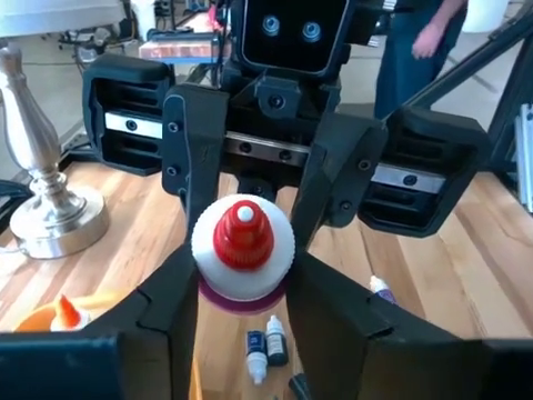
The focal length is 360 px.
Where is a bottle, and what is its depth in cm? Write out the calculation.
Pixel: (278, 355)
Endpoints: (275, 315), (278, 365)
Span in pixels = √((278 − 275)² + (365 − 315)²) = 50 px
Physical span ≈ 4.7 cm
Distance from the camera = focal length × physical span ÷ span in pixels = 360 × 4.7 ÷ 50 = 33.8 cm
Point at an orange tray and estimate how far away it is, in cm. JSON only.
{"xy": [33, 320], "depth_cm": 28.9}
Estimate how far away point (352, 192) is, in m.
0.167
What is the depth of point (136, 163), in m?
0.205
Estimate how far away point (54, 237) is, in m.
0.458
